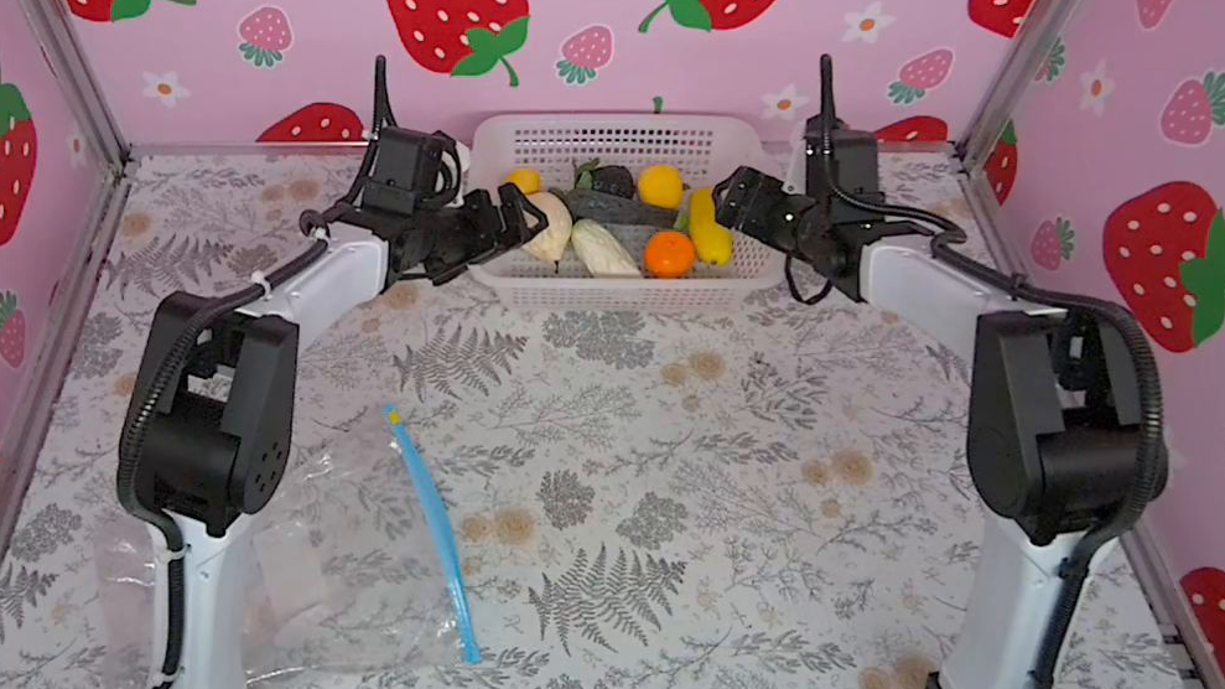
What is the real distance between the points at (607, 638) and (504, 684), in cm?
10.4
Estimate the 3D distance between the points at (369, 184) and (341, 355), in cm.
28.8
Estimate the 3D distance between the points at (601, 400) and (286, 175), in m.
0.52
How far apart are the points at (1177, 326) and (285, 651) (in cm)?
92.5
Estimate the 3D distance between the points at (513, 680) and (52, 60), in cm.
89.0
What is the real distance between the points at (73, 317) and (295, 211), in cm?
29.6
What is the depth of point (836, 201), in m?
0.81
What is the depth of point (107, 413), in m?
0.99
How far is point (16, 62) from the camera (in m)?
1.05
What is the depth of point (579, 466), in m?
0.95
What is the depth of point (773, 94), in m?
1.22
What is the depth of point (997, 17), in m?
1.12
